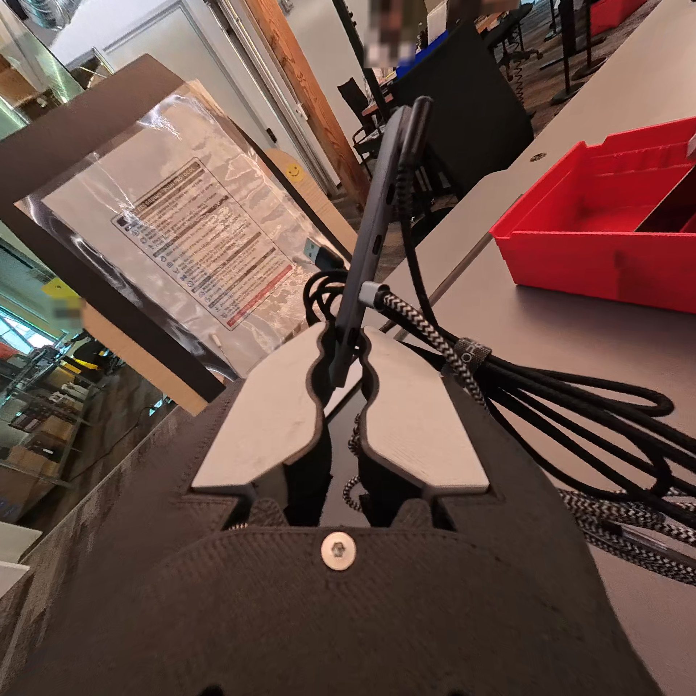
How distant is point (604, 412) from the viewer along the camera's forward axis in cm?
10.4

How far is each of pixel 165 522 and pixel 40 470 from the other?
3.913 metres

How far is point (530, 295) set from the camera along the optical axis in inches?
16.80

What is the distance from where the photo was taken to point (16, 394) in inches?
129.16

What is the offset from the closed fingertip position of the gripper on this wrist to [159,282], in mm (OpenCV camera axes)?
(-229, -70, 212)

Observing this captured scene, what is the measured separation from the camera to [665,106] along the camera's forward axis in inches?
23.30

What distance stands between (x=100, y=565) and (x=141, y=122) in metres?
0.457

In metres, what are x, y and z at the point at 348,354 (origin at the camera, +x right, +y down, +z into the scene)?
(0.000, 0.003, 0.134)

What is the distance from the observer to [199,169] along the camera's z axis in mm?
361

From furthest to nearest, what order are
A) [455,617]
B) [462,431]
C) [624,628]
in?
[624,628], [462,431], [455,617]

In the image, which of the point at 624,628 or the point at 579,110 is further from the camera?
the point at 579,110

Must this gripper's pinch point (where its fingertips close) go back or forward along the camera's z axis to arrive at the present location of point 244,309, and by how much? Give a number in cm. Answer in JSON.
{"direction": "forward", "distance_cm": 24.7}

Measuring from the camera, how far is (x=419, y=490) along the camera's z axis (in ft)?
0.209

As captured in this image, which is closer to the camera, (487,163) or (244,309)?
(244,309)

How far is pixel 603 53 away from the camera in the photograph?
2605mm

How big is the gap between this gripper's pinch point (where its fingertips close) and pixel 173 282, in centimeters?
31.4

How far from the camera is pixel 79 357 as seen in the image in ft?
14.935

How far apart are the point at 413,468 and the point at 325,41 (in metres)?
5.915

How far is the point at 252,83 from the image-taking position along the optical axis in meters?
3.340

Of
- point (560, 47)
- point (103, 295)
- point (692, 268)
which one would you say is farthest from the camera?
point (560, 47)

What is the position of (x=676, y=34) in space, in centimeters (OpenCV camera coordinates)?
(85.6, -81.7, 76.2)

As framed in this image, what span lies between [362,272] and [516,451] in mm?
84

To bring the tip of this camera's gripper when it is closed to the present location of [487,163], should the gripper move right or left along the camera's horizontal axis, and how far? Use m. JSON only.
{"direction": "right", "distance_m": 0.437}

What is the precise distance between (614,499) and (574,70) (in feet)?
13.874

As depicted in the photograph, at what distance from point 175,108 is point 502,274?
0.507 m

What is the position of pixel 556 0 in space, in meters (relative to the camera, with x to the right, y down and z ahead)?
(2.674, -4.459, 3.743)

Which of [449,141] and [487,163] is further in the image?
[487,163]
